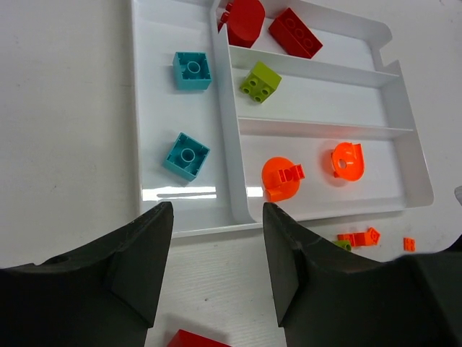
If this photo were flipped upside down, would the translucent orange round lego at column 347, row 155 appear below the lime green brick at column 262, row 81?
No
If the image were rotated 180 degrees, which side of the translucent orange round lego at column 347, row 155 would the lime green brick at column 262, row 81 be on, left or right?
Right
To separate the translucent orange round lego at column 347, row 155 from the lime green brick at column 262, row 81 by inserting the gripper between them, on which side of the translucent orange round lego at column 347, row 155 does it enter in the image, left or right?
Left
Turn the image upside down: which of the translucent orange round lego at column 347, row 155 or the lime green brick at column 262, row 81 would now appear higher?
The translucent orange round lego
